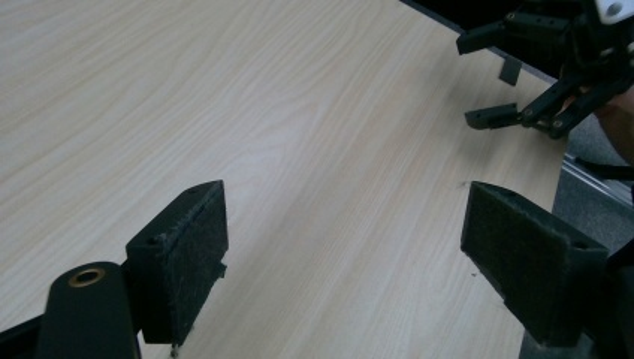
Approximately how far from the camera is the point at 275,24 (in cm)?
35.1

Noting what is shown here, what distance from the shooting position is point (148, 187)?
240 millimetres

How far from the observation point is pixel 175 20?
32.4 cm

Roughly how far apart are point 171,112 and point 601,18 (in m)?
0.334

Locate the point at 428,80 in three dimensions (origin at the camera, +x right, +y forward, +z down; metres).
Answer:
(0.121, 0.352, -0.109)

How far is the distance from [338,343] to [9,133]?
0.281 meters

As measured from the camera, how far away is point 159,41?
1.006ft

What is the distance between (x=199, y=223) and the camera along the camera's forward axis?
0.078m

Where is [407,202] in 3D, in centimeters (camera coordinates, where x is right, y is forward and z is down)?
(7.6, 27.4, 1.9)

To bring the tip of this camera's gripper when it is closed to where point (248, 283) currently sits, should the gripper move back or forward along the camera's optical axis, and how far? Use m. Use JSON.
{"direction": "forward", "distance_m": 0.108}

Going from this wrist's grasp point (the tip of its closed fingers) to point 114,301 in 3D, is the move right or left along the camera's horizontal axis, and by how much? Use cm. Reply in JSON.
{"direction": "left", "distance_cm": 4.5}

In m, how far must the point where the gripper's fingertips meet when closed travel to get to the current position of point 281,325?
0.137

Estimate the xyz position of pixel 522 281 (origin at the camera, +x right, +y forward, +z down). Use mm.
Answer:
(48, 75, 24)

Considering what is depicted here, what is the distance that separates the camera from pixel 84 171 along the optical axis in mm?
236

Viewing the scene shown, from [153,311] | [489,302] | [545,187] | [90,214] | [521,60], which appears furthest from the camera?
[521,60]

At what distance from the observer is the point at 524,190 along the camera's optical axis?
0.304 meters

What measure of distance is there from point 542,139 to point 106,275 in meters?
0.397

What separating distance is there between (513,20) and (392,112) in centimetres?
13.1

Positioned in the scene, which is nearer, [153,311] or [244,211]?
[153,311]

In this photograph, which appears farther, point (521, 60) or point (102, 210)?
point (521, 60)

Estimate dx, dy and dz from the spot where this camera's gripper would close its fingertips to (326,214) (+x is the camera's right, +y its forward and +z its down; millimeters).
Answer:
(-2, 142, 20)

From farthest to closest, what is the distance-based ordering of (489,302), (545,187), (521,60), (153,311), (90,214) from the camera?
(521,60), (545,187), (489,302), (90,214), (153,311)

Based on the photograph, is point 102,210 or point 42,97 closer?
point 102,210

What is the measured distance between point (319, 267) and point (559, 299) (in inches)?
7.11

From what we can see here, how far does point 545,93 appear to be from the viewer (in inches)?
10.30

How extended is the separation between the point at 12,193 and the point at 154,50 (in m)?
0.163

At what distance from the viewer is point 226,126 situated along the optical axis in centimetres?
27.6
